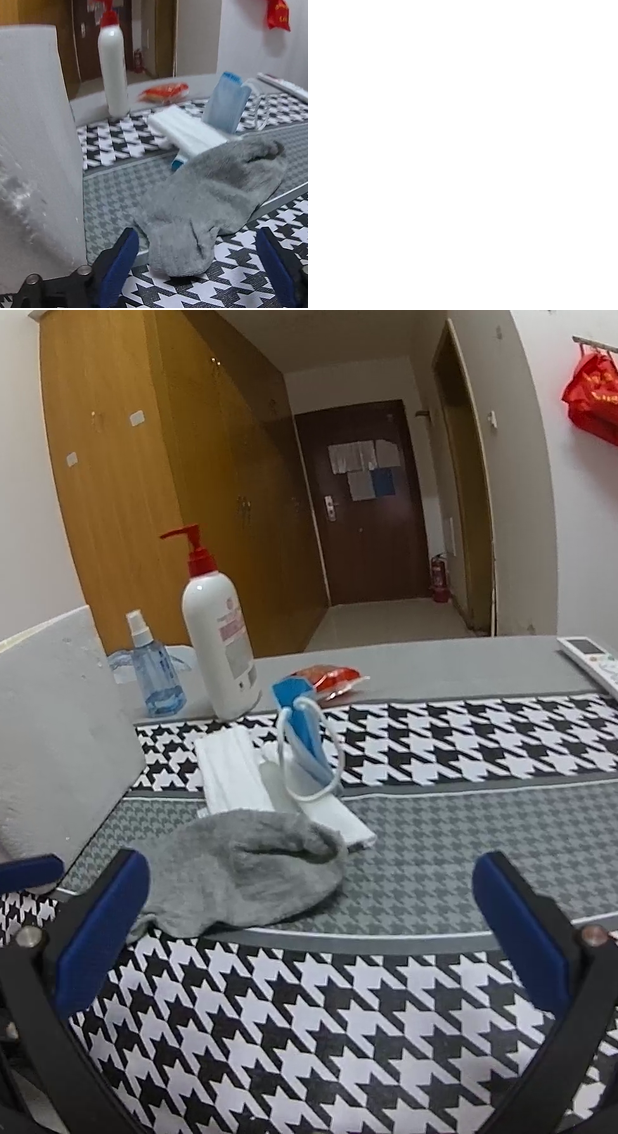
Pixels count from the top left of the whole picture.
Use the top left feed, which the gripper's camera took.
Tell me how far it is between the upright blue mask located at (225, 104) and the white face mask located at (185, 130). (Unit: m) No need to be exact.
0.06 metres
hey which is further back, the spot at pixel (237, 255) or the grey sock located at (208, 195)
the grey sock located at (208, 195)
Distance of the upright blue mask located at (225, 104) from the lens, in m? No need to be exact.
0.20 metres
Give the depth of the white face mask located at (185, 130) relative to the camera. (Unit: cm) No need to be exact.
20 centimetres
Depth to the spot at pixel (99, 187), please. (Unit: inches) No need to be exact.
8 inches
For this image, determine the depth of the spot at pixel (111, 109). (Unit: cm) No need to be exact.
30 centimetres
